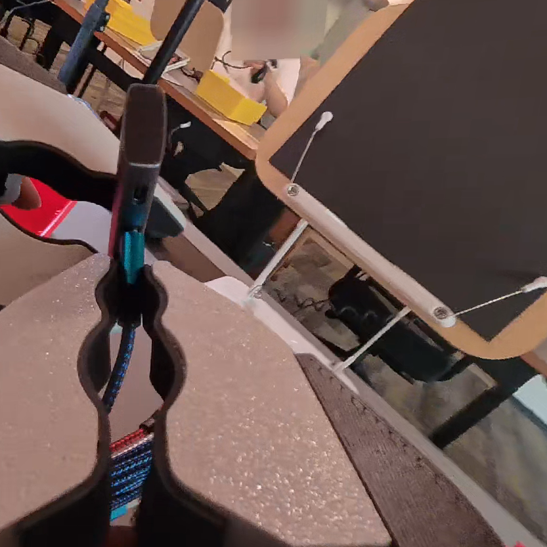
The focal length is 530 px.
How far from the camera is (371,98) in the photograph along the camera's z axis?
0.611 m

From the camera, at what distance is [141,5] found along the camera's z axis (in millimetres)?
3905

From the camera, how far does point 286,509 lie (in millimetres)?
70

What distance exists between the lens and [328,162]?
606mm

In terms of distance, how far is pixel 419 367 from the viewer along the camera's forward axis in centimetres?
211.7

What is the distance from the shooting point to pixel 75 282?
10.7 centimetres

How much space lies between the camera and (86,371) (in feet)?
0.279

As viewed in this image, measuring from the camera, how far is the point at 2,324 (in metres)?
0.091
